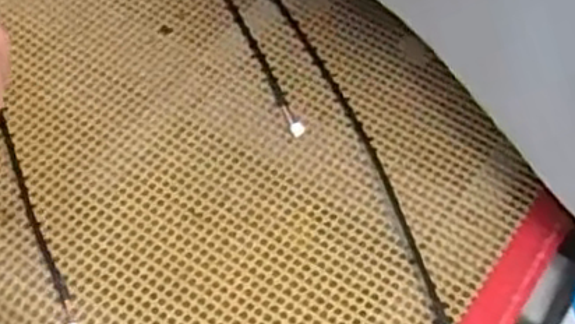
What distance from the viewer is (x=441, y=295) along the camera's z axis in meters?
0.472

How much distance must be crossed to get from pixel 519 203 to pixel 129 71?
22.2 cm

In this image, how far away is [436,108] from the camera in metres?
0.543

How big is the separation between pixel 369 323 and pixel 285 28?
0.617ft

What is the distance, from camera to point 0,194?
19.35 inches

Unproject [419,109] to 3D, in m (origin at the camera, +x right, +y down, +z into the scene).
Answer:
(0.072, -0.029, 0.543)

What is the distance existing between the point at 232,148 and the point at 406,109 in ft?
0.325

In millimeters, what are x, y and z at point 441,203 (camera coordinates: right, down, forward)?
(78, 21, 507)

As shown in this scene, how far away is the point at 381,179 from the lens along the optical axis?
0.509 m

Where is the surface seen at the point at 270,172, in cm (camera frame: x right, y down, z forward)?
(-0.9, 0.5, 51.3)

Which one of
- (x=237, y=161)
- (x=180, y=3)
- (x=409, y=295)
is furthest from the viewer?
(x=180, y=3)

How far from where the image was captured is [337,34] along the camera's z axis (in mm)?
568

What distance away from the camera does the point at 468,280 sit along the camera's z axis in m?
0.477

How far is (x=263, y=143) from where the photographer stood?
0.520 meters

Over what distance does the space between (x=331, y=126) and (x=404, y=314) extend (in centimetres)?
11.4

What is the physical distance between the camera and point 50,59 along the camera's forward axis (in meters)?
0.555

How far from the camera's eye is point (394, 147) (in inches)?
20.75

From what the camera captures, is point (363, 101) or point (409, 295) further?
point (363, 101)

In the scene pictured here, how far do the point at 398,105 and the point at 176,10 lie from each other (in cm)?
14.1

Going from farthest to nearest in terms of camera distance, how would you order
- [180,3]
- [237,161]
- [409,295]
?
[180,3]
[237,161]
[409,295]

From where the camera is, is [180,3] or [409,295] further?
[180,3]

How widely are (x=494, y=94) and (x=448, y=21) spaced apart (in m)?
0.043

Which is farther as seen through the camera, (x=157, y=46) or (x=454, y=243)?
(x=157, y=46)
